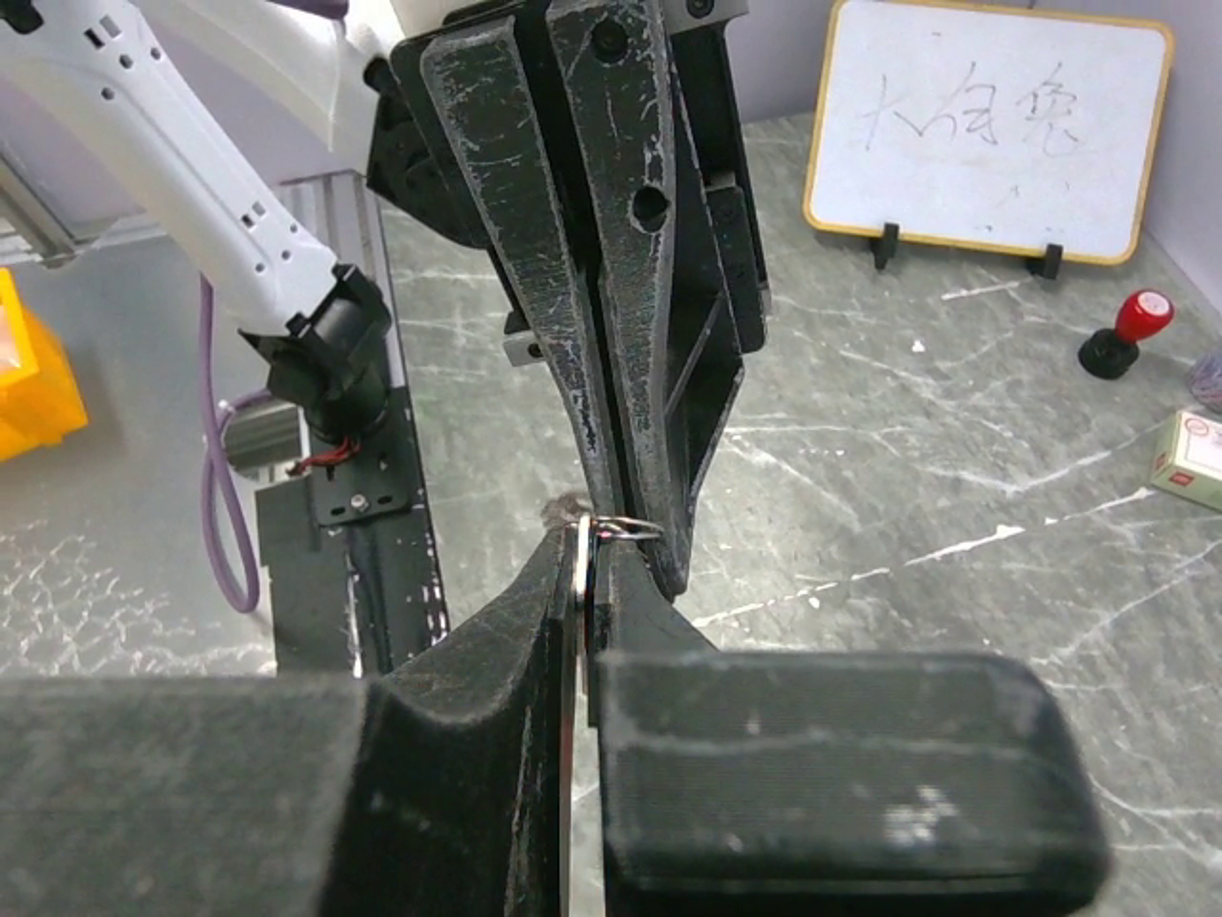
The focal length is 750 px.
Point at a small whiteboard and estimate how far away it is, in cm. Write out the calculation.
Location: (995, 128)
Edge pixels: (820, 106), (1154, 146)
Size in the image = √((1154 - 820)² + (146 - 106)²) = 336 px
Real size ≈ 29.8 cm
Distance from the camera = focal length × real size / size in the image = 750 × 29.8 / 336 = 66.5 cm
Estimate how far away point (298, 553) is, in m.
0.549
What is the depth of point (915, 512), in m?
0.573
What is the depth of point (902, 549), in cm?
55.8
